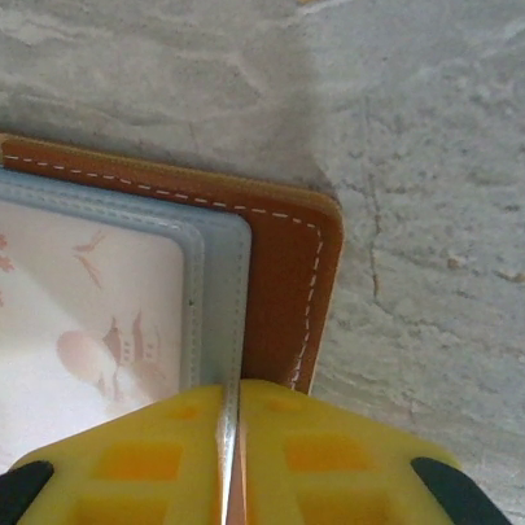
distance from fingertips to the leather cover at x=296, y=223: 4.0 cm
